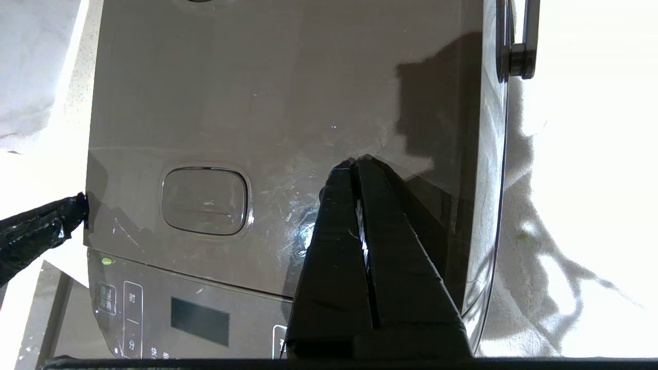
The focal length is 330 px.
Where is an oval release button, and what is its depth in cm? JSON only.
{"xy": [204, 191], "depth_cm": 17.7}
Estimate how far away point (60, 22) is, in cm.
57.5
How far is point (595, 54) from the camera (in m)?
0.25
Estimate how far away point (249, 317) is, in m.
0.16
